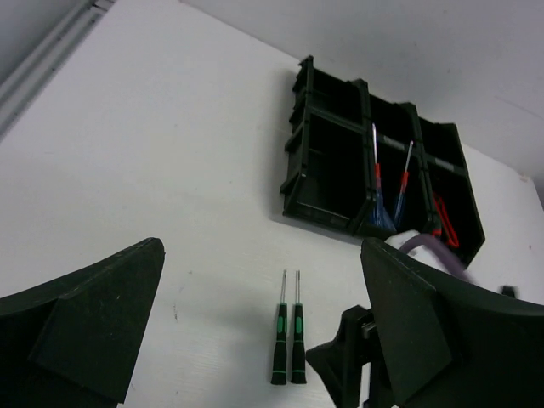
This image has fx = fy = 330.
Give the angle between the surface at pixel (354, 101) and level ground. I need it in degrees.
Approx. 81 deg.
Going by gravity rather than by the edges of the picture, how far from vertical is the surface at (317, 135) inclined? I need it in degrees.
Approx. 3 deg.
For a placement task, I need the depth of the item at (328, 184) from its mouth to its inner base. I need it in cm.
Approx. 7.3 cm.
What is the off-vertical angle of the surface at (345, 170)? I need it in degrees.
Approx. 2 deg.
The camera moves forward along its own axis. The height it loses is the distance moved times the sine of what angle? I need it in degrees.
Approx. 53 deg.
